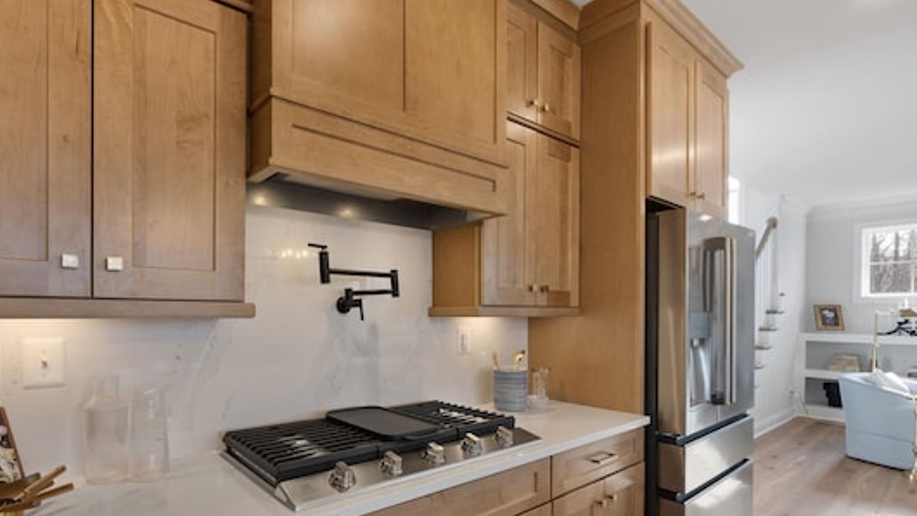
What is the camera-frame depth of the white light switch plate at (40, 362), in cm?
127.2
